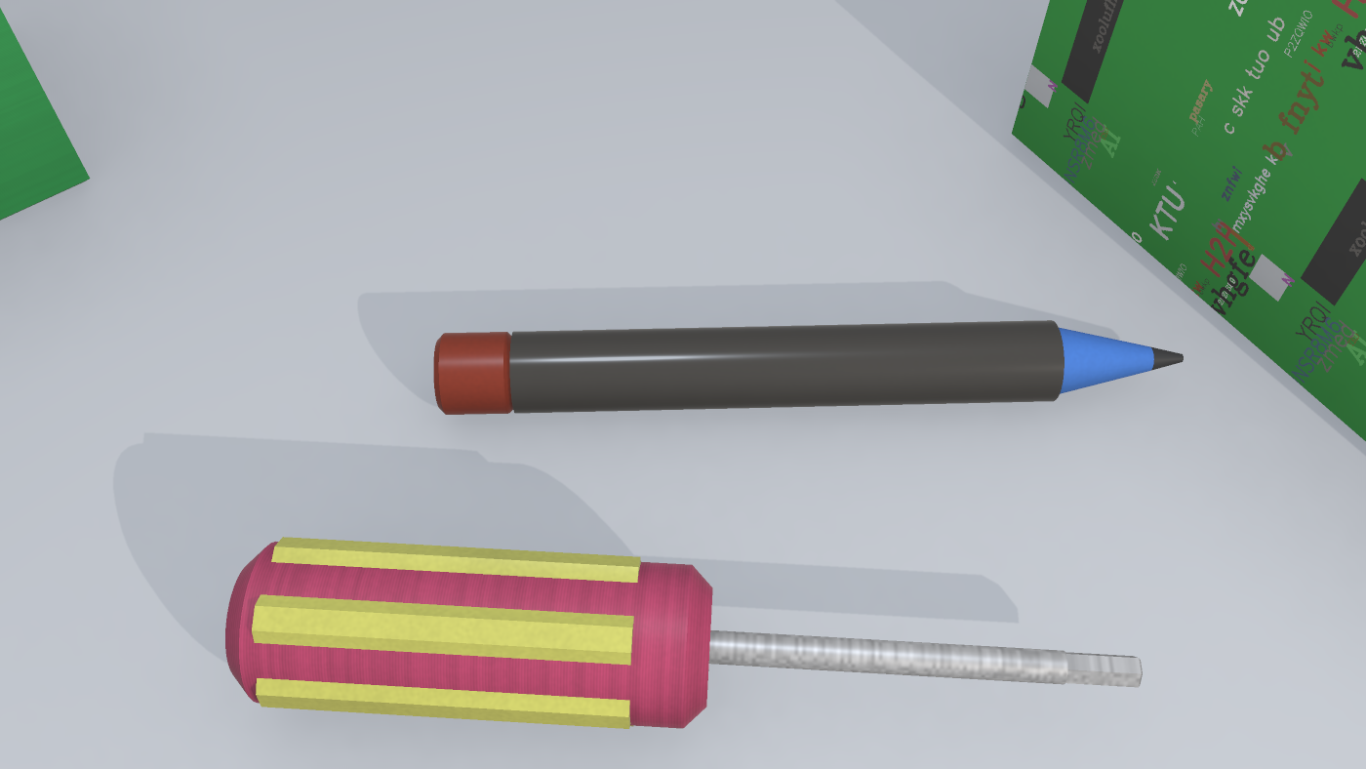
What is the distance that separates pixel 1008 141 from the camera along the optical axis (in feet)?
0.820

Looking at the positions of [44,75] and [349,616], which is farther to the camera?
[44,75]

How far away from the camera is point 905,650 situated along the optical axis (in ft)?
0.571

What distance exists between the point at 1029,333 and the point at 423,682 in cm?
10.8

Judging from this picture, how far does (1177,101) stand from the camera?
0.210 meters

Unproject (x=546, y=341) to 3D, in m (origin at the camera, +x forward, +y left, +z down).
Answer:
(0.205, 0.022, -0.007)

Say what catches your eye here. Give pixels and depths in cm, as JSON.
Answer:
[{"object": "marker", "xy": [777, 366], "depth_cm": 20.4}]

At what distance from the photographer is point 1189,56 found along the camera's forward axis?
20.4 centimetres

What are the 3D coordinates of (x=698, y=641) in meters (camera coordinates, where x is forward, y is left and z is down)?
(0.168, -0.002, 0.033)

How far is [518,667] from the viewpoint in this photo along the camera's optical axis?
0.167m

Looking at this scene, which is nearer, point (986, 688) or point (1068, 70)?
point (986, 688)

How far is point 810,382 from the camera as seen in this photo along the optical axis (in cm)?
20.4

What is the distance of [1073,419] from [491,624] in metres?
0.104

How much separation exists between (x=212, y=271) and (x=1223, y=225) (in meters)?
0.174

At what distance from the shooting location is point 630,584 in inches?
6.72

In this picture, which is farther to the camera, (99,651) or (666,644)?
(99,651)

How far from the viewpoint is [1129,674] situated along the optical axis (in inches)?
6.80

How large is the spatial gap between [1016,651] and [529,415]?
0.282 ft
